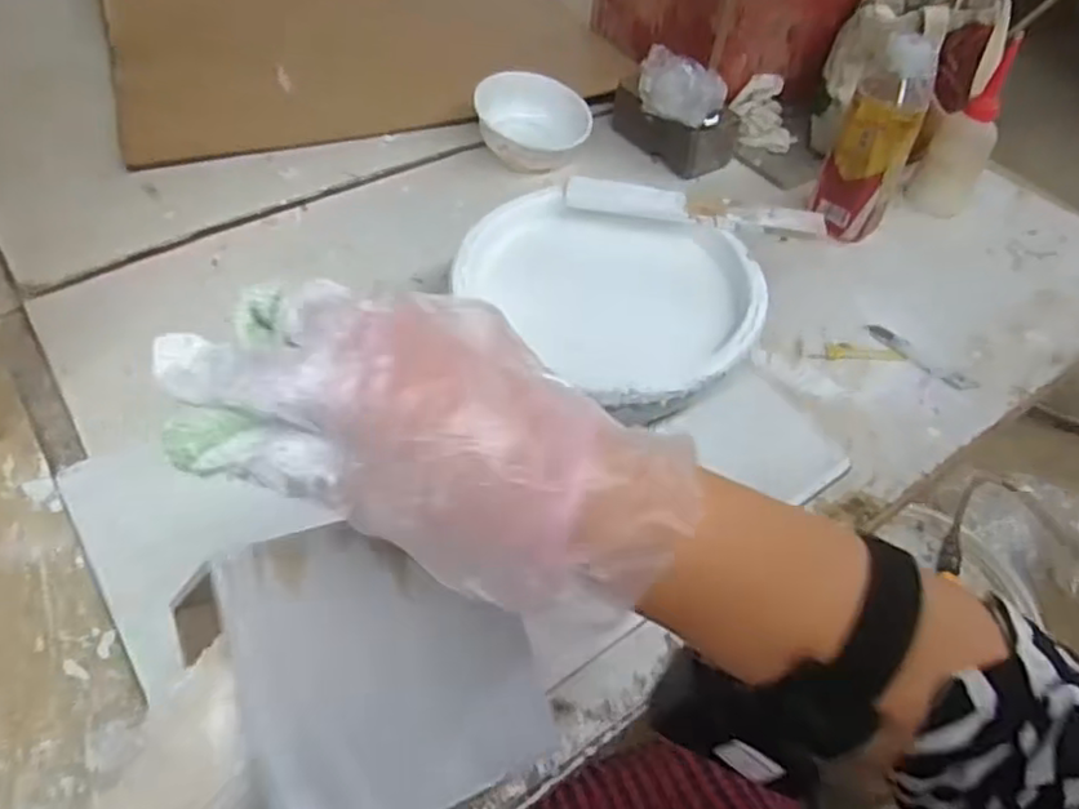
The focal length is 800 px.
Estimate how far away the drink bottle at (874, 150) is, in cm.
73.3
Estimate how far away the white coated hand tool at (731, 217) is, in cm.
62.2
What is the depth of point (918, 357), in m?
0.674
